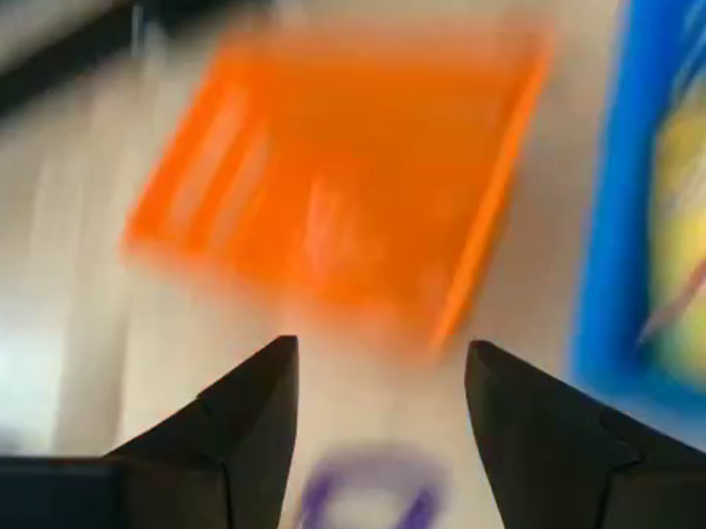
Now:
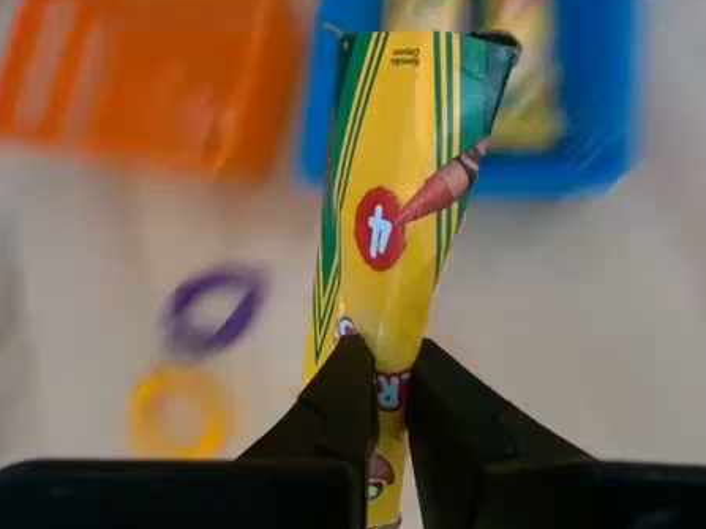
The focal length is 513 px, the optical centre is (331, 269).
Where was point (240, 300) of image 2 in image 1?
[400, 504]
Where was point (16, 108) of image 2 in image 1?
[158, 211]
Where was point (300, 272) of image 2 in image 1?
hidden
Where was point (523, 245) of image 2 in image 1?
out of view
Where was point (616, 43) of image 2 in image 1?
out of view
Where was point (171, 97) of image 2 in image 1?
[333, 214]
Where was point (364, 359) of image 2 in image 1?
on the gripper
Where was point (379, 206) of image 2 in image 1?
moved
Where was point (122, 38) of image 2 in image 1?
[284, 142]
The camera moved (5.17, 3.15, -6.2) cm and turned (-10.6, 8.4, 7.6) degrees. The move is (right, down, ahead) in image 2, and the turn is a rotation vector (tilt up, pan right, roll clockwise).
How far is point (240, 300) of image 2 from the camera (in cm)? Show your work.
In image 1: (400, 504)
Lens distortion: small
Corrected for the turn = (400, 504) rotated by (10.6, -8.4, -7.6) degrees = (345, 390)
Shift in x = 345 - 240 = 105 px
Pixels from centre = 345 - 331 = 14 px
Depth = (focal length * move right - pixels from centre * move ahead) / shift = (513 * 5.17 - 14 * (-6.2)) / 105 = (2652.21 - (-86.8)) / 105 = 2739.01 / 105 = 26.1 cm
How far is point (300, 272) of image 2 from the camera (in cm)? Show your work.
In image 1: hidden, so can't triangulate
Estimated depth ≈ 25.3 cm
